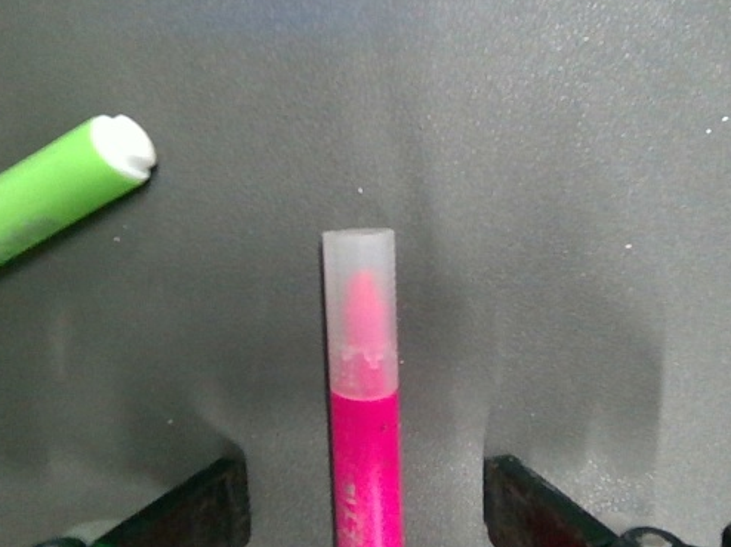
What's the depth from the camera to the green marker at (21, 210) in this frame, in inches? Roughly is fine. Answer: 5 inches.
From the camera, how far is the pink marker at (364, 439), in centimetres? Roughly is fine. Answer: 13 centimetres.
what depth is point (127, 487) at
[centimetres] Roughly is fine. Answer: 14 centimetres.
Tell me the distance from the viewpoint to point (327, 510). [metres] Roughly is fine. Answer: 0.14 metres.
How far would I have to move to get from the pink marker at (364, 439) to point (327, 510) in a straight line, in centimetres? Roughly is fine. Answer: 3 centimetres.
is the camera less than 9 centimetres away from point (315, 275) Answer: No.
